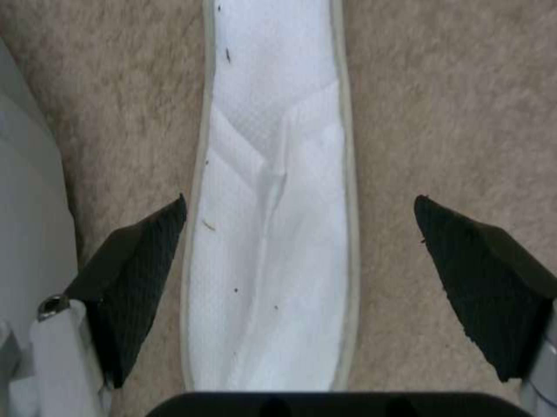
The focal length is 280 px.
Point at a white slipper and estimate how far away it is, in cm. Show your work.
Position in the image: (271, 273)
Opposite edges: (191, 195), (356, 195)
Size in the image = 356 - 191 = 165 px
Physical size ≈ 11.3 cm
Distance from the camera = focal length * physical size / size in the image = 280 * 11.3 / 165 = 19.2 cm
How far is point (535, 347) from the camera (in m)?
0.073
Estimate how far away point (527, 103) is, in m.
0.176
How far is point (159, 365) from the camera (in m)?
0.220
